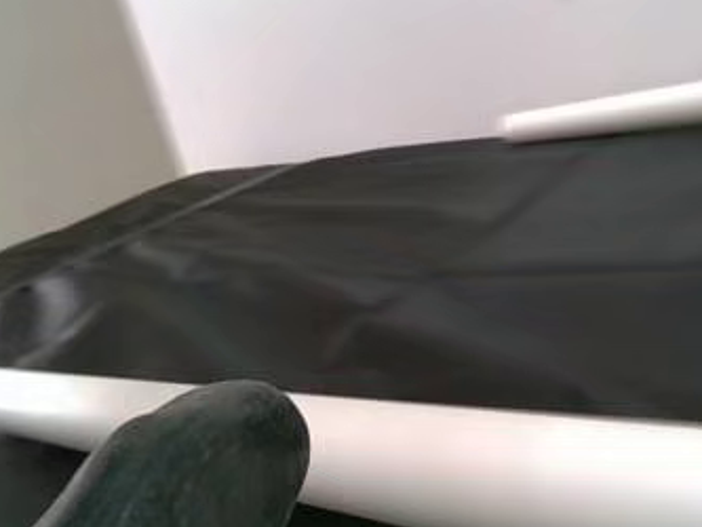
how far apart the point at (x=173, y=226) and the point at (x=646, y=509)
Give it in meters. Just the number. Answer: 0.669
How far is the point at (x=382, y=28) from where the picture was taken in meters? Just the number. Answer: 0.842
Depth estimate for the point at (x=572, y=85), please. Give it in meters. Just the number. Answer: 0.765
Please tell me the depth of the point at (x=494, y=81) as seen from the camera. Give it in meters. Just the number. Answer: 0.801
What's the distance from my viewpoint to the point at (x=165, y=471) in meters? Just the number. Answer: 0.074
